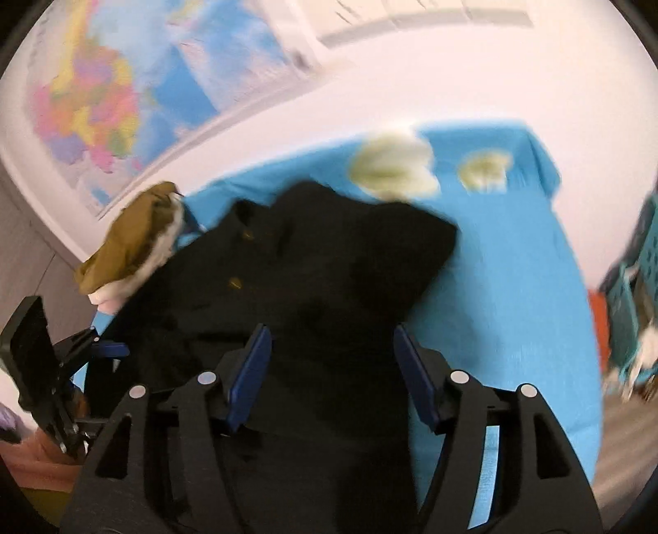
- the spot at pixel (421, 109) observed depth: 27 centimeters
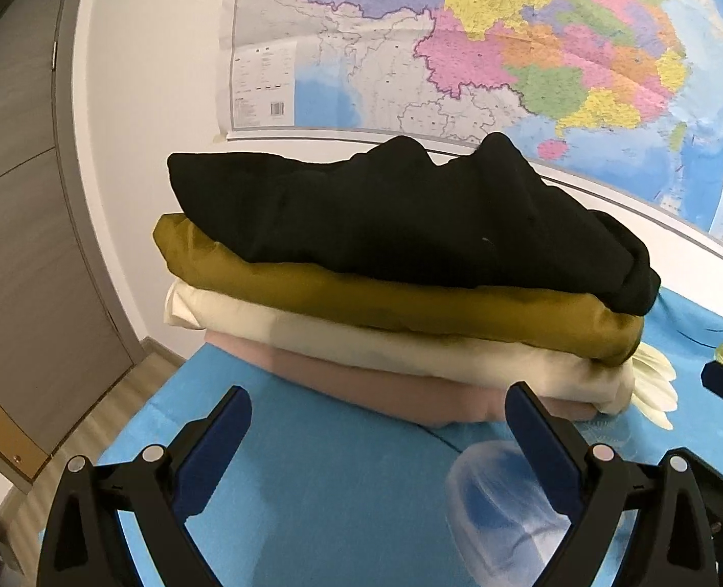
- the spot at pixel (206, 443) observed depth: 8 centimeters
